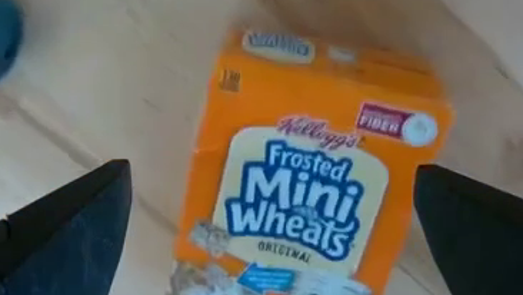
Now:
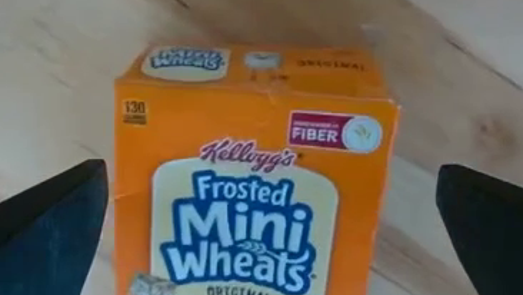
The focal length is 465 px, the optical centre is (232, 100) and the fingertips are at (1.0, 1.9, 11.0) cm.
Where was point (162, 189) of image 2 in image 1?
[237, 151]
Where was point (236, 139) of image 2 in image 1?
[311, 117]
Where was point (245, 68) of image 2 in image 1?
[328, 58]
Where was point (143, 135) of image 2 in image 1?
[232, 101]
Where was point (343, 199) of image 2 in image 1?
[392, 183]
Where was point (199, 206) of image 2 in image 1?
[267, 170]
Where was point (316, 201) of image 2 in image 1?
[369, 180]
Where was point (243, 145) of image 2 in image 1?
[316, 123]
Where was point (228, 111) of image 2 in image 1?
[309, 92]
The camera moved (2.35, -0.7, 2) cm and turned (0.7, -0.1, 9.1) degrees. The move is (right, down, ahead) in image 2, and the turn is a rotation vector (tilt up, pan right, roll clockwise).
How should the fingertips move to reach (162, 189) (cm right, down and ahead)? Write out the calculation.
In image 1: (237, 151)
Lens distortion: small
Without the rotation = (237, 151) rotated by (-0.7, 0.1, -9.1) degrees = (246, 155)
Parallax in x = 246 - 162 = 84 px
Pixels from centre = 246 - 232 = 14 px
Depth = (focal length * move right - pixels from centre * move ahead) / parallax = (465 * 2.35 - 14 * 2) / 84 = (1092.75 - 28) / 84 = 1064.75 / 84 = 12.7 cm
Right of the camera = (x - centre x) * depth / focal length = (162 - 232) * 12.7 / 465 = -1.9 cm
Down from the camera = (y - centre y) * depth / focal length = (189 - 100) * 12.7 / 465 = 2.4 cm
Offset = (right, down, depth) - fingertips = (-1.9, 2.4, 12.7) - (1.0, 1.9, 11.0) = (-2.9, 0.5, 1.7) cm
Would the fingertips close on that exact spot? maybe
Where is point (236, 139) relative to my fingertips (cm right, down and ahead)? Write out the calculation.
In image 1: (311, 117)
Lens distortion: small
Without the rotation = (311, 117) rotated by (-0.7, 0.1, -9.1) degrees = (314, 110)
Parallax in x = 314 - 236 = 78 px
Pixels from centre = 314 - 232 = 82 px
Depth = (focal length * move right - pixels from centre * move ahead) / parallax = (465 * 2.35 - 82 * 2) / 78 = (1092.75 - 164) / 78 = 928.75 / 78 = 11.9 cm
Right of the camera = (x - centre x) * depth / focal length = (236 - 232) * 11.9 / 465 = 0.1 cm
Down from the camera = (y - centre y) * depth / focal length = (139 - 100) * 11.9 / 465 = 1.0 cm
Offset = (right, down, depth) - fingertips = (0.1, 1.0, 11.9) - (1.0, 1.9, 11.0) = (-0.9, -0.9, 0.9) cm
Would the fingertips close on that exact spot? maybe
